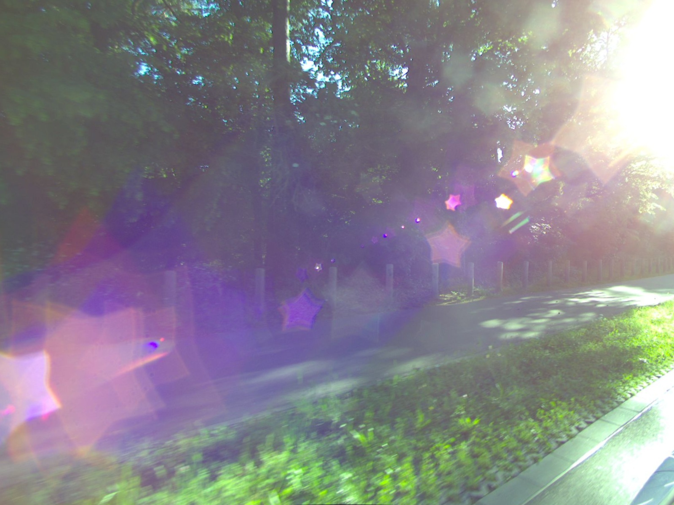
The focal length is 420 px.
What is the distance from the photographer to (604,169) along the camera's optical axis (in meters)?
16.9

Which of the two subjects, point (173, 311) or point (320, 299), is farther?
point (320, 299)

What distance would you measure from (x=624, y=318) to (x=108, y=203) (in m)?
9.56

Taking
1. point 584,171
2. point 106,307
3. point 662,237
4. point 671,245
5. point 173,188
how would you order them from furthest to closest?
1. point 662,237
2. point 671,245
3. point 584,171
4. point 173,188
5. point 106,307

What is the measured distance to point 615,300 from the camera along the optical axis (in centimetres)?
1132

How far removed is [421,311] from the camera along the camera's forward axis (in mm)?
8680

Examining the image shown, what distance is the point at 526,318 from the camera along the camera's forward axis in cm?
834

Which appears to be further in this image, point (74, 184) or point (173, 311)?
point (173, 311)

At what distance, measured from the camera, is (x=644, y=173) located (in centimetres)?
2022

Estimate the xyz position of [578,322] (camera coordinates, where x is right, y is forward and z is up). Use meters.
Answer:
(4.72, 8.10, -1.33)

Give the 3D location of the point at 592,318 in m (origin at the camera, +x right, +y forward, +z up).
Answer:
(4.83, 7.82, -1.20)

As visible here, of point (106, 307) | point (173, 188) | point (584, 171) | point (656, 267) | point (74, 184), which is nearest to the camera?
point (74, 184)

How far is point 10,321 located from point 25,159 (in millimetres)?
2317

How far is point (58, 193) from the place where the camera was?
529cm

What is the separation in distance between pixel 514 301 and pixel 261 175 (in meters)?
6.94

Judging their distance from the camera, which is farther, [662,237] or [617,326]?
[662,237]

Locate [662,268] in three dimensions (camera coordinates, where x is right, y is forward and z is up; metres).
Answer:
(19.00, 24.00, -0.87)

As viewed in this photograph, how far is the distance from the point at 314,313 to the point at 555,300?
6.80 metres

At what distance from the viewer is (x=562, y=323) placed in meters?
7.90

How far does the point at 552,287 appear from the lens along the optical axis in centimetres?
1398

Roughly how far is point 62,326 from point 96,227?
6.51m

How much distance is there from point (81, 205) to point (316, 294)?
5092mm

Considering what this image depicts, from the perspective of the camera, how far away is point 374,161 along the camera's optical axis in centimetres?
1307
